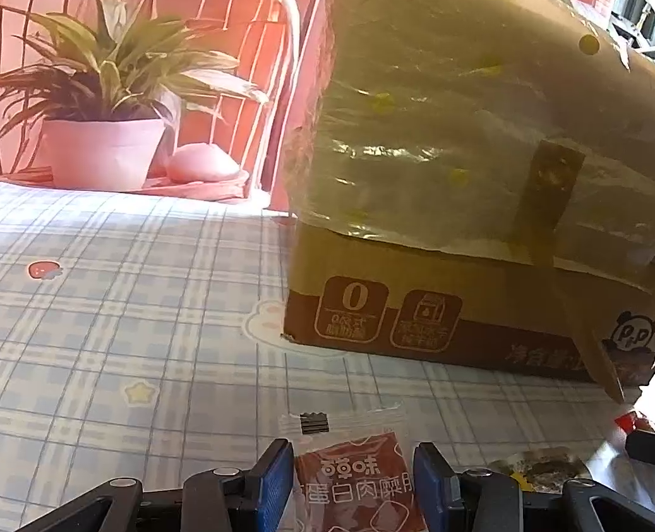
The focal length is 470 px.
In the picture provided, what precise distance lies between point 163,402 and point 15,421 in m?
0.08

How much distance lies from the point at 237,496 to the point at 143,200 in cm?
38.7

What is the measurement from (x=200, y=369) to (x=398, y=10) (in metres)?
0.20

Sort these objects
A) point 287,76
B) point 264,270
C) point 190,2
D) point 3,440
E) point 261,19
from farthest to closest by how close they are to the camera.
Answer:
point 287,76, point 261,19, point 190,2, point 264,270, point 3,440

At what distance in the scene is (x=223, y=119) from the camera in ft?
1.71

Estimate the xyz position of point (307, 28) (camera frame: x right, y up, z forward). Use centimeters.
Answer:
(-2.5, 27.7, 49.7)

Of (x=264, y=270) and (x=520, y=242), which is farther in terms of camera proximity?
(x=264, y=270)

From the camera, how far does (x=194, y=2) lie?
433mm

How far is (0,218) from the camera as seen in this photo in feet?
1.15

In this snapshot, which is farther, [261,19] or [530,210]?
[261,19]

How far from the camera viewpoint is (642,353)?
0.28 m

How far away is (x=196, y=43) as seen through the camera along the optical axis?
1.509 feet

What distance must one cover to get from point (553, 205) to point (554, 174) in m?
0.02

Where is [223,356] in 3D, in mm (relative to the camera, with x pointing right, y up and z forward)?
(-58, -49, 255)

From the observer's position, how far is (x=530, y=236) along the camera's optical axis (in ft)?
0.77

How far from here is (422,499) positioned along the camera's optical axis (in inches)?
4.20

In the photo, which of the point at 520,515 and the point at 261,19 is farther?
the point at 261,19

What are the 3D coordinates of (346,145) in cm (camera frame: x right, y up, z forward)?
(0.8, 5.6, 21.6)

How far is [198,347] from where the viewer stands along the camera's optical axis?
0.847 ft

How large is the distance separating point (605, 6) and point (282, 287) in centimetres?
72.6

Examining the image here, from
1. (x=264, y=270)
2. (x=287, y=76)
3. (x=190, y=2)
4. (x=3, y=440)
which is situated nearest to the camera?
(x=3, y=440)

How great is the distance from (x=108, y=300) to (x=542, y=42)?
284 millimetres

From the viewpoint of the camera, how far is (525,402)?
10.62 inches
